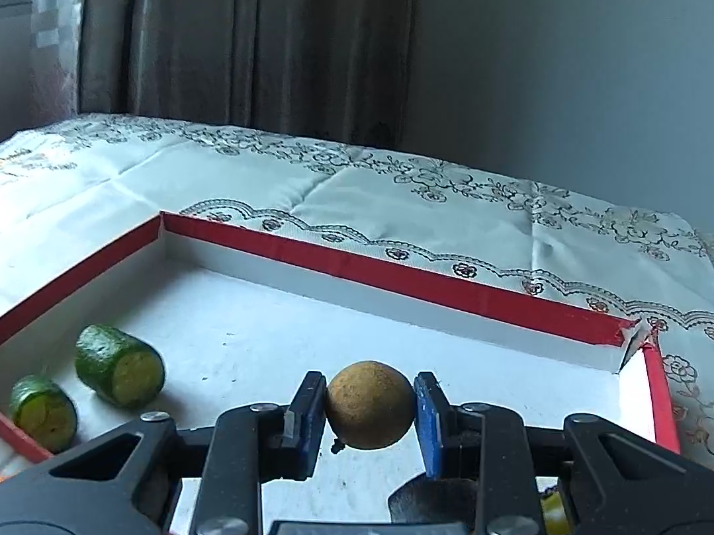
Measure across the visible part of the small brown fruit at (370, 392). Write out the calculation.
Actual size ~ 2.3 cm
Endpoints: (370, 361), (370, 449)
Size in pixels = 449 - 361 = 88 px
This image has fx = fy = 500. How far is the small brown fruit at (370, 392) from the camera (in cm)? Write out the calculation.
Depth = focal length * actual size / size in pixels = 500 * 2.3 / 88 = 13.1 cm
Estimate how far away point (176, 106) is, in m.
0.82
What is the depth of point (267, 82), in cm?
96.0
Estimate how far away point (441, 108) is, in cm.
123.2
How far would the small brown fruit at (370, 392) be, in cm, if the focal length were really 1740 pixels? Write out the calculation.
Depth = focal length * actual size / size in pixels = 1740 * 2.3 / 88 = 45.5 cm
